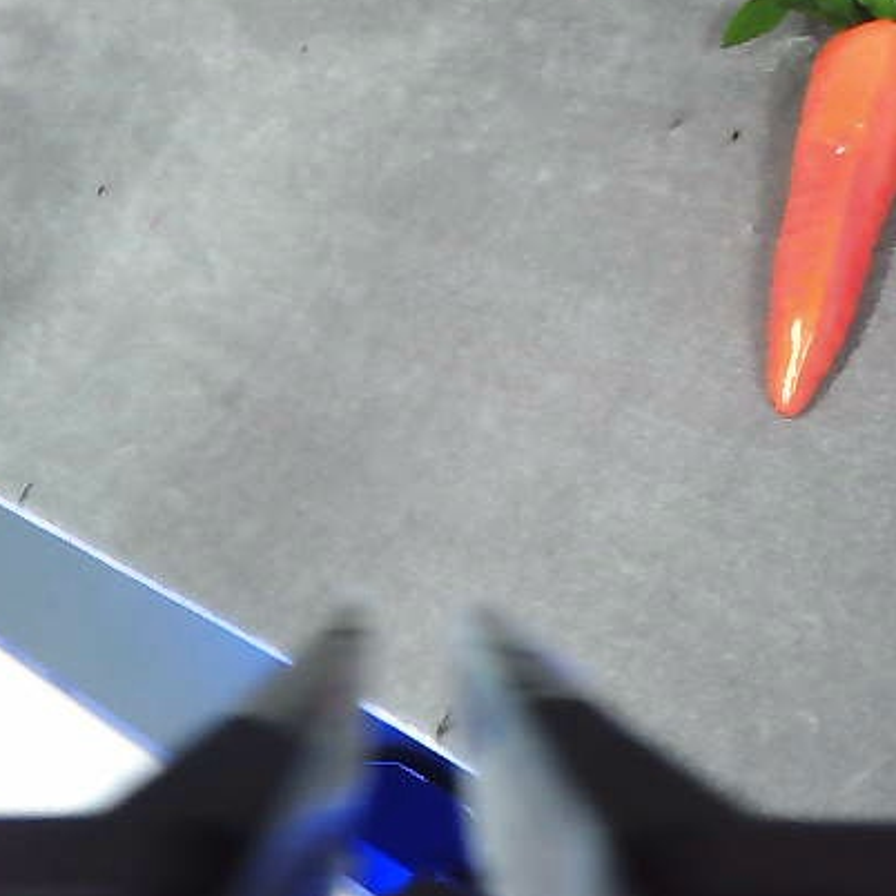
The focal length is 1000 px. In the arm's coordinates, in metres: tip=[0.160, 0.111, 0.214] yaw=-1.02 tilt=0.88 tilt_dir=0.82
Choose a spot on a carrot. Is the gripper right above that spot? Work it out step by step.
Carrot: pixel (834, 210)
Going straight down, the gripper lands at: (614, 805)
Error right in the image ≈ 0.091 m
Error up in the image ≈ 0.181 m
Image right, in the arm's axes = (cos(yaw), sin(yaw)) = (cos(-1.02), sin(-1.02)) = (0.523, -0.852)
Image up, in the arm's axes = (-sin(yaw), cos(yaw)) = (0.852, 0.523)
Move = error right × image right + error up × image up = 0.091 × (0.523, -0.852) + 0.181 × (0.852, 0.523) = (0.202, 0.017) m
Goal = tip + move = (0.160, 0.111) + (0.202, 0.017) = (0.362, 0.128) m
Length of the move = √(0.202² + 0.017²) = 0.203 m
Lined up (within 0.02 m)? 0.203 ≥ 0.02, so no
